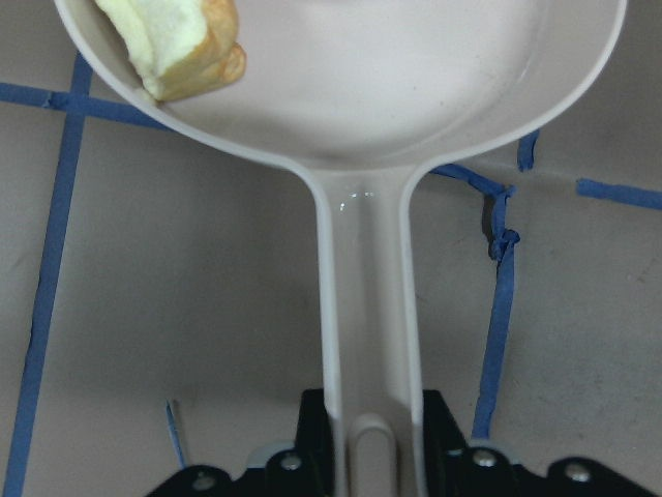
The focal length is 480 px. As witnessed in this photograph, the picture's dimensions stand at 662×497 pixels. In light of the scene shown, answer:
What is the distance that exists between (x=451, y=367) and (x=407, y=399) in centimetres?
11.3

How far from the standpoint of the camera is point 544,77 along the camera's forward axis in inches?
8.20

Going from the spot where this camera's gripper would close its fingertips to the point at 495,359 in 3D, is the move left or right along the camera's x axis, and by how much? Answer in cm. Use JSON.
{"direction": "right", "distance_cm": 7.4}

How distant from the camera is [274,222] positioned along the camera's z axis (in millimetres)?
253

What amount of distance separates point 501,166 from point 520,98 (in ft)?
0.171

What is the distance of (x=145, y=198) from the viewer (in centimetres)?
25.2

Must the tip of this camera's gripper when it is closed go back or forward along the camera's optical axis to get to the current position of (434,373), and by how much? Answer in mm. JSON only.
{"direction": "forward", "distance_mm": 94}

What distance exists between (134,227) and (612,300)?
257 mm

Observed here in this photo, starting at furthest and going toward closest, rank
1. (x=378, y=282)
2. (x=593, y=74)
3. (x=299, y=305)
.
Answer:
(x=299, y=305)
(x=593, y=74)
(x=378, y=282)

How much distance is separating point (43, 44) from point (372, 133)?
0.181 m

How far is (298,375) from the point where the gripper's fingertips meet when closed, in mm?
97

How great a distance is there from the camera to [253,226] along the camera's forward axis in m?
0.253

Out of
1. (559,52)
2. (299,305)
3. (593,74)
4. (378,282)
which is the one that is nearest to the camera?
(378,282)

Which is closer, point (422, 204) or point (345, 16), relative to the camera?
point (345, 16)

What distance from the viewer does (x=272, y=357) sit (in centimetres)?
25.2

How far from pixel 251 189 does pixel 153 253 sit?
61 mm

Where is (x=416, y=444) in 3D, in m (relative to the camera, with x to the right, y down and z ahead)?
(0.024, 0.057, 0.141)

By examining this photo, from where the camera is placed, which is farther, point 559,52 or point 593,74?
point 559,52

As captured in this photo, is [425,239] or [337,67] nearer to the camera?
[337,67]

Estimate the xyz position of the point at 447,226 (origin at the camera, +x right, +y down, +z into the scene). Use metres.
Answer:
(0.060, -0.013, 0.256)

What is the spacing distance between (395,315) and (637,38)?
22.4 centimetres

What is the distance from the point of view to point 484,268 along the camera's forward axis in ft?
0.840

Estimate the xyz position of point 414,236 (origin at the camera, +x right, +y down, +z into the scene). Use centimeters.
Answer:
(4.3, -0.7, 25.5)

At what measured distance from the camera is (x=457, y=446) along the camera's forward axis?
12.0cm

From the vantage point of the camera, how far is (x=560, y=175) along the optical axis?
10.16 inches

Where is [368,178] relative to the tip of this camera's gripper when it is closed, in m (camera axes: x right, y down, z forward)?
(0.000, -0.083, 0.010)

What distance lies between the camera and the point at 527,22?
0.721 feet
